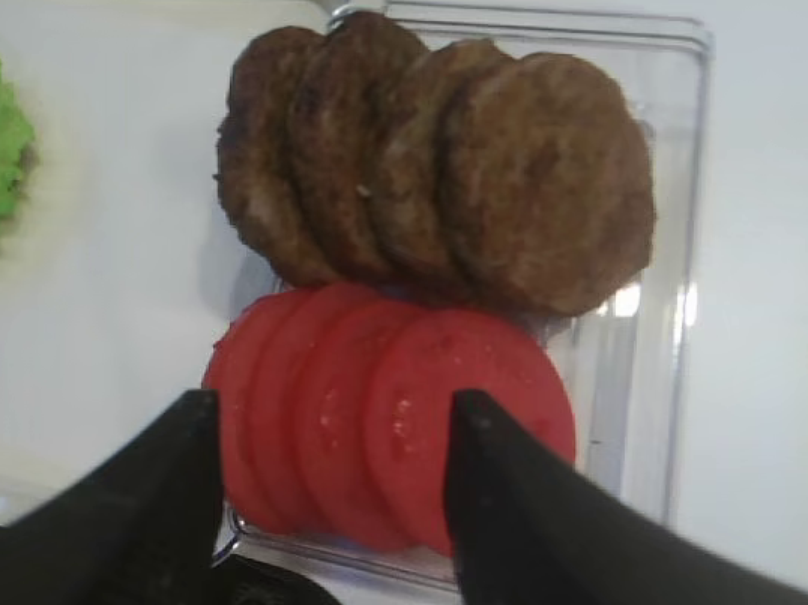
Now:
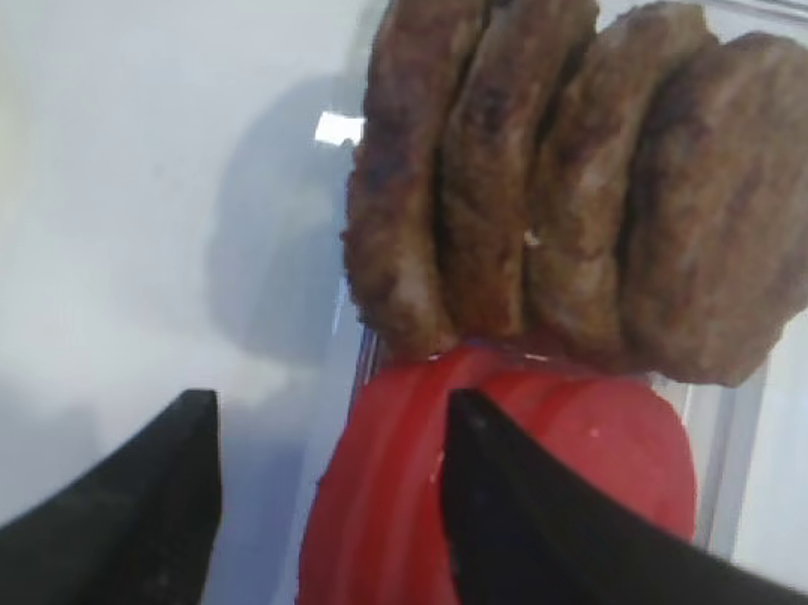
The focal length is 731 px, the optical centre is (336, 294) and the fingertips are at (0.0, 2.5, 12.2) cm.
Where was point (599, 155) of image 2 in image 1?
[402, 131]
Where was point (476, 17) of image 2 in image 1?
[306, 52]
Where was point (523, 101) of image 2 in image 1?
[331, 95]
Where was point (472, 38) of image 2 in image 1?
[301, 63]
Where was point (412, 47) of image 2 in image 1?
[252, 66]
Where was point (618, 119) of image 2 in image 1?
[413, 108]
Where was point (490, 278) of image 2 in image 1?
[328, 212]
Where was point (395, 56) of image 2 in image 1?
[241, 71]
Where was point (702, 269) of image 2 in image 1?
[494, 208]
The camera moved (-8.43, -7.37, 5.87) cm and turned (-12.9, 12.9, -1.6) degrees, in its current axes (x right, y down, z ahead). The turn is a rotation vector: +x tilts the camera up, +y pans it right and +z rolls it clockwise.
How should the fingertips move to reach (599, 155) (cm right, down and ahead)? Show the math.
In image 1: (402, 131)
Lens distortion: small
Corrected for the turn = (402, 131) rotated by (12.9, -12.9, 1.6) degrees = (242, -56)
Parallax in x = 242 - 599 = -357 px
Pixels from centre = 242 - 336 = -94 px
Depth = (focal length × move right - pixels from centre × move ahead) / parallax = (731 × (-8.43) - (-94) × 5.87) / (-357) = (-6162.33 - (-551.78)) / (-357) = -5610.55 / (-357) = 15.7 cm
Right of the camera = (x - centre x) × depth / focal length = (599 - 336) × 15.7 / 731 = 5.6 cm
Down from the camera = (y - centre y) × depth / focal length = (155 - 294) × 15.7 / 731 = -3.0 cm
Offset = (right, down, depth) - fingertips = (5.6, -3.0, 15.7) - (0.0, 2.5, 12.2) = (5.6, -5.5, 3.5) cm
Between the fingers? no
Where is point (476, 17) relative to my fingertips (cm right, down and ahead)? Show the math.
In image 1: (306, 52)
Lens distortion: small
Corrected for the turn = (306, 52) rotated by (12.9, -12.9, 1.6) degrees = (133, -167)
Parallax in x = 133 - 476 = -343 px
Pixels from centre = 133 - 336 = -203 px
Depth = (focal length × move right - pixels from centre × move ahead) / parallax = (731 × (-8.43) - (-203) × 5.87) / (-343) = (-6162.33 - (-1191.61)) / (-343) = -4970.72 / (-343) = 14.5 cm
Right of the camera = (x - centre x) × depth / focal length = (476 - 336) × 14.5 / 731 = 2.8 cm
Down from the camera = (y - centre y) × depth / focal length = (17 - 294) × 14.5 / 731 = -5.5 cm
Offset = (right, down, depth) - fingertips = (2.8, -5.5, 14.5) - (0.0, 2.5, 12.2) = (2.8, -8.0, 2.3) cm
Between the fingers? no
